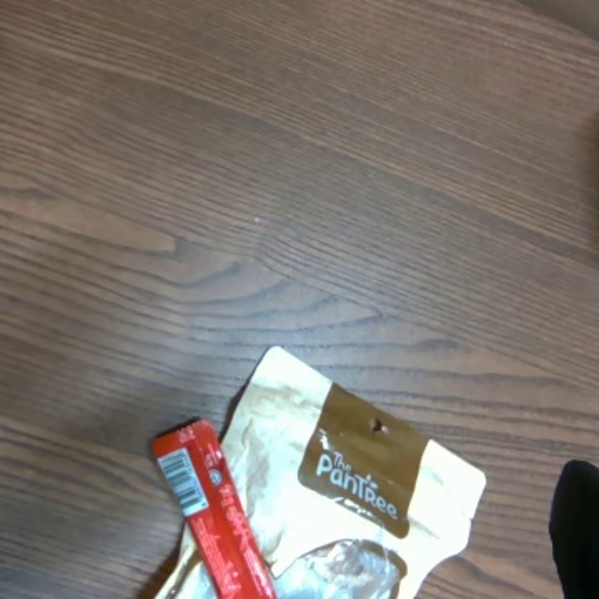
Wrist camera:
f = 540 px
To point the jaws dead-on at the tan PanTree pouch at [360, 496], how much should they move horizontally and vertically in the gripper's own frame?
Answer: 55 millimetres to the right; 148 millimetres down
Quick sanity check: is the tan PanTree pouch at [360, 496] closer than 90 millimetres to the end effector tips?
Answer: Nope
